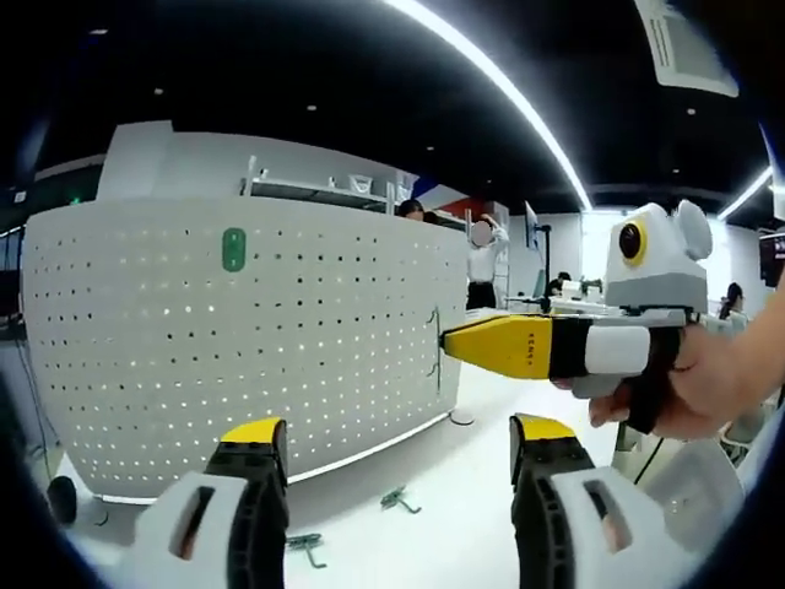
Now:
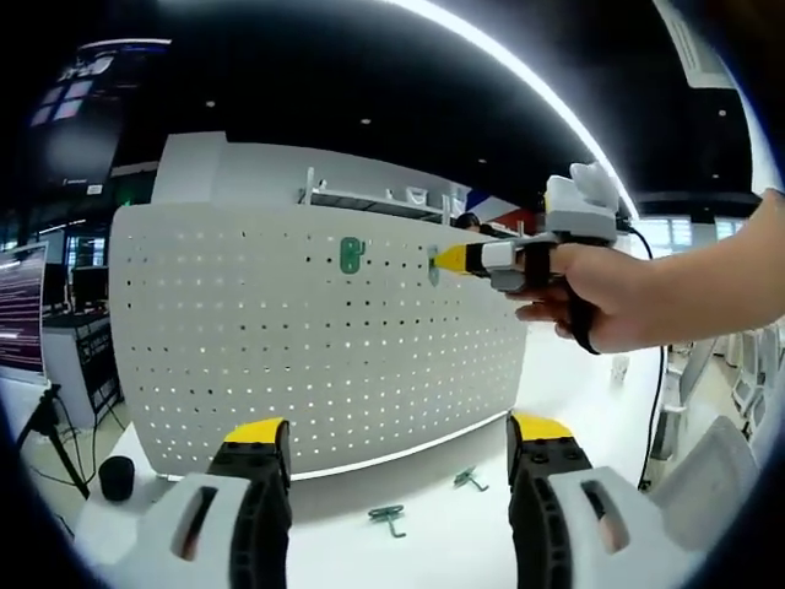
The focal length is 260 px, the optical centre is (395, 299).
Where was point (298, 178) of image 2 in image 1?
[241, 168]
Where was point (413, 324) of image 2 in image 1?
[317, 328]
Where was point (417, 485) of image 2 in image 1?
[340, 506]
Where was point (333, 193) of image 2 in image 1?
[273, 182]
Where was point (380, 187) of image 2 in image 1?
[323, 175]
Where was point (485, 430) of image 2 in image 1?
[420, 437]
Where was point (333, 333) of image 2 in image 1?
[221, 342]
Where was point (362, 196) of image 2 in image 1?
[304, 185]
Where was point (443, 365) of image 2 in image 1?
[359, 372]
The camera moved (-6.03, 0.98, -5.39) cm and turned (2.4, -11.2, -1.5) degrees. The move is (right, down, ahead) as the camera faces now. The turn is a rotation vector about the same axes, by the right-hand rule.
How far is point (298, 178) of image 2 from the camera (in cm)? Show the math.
Match in image 1: (241, 168)
Lens distortion: too large to triangulate
Depth by eye ≈ 251.8 cm
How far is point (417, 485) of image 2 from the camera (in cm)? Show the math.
Match in image 1: (340, 506)
Lens distortion: too large to triangulate
Depth by eye ≈ 30.4 cm
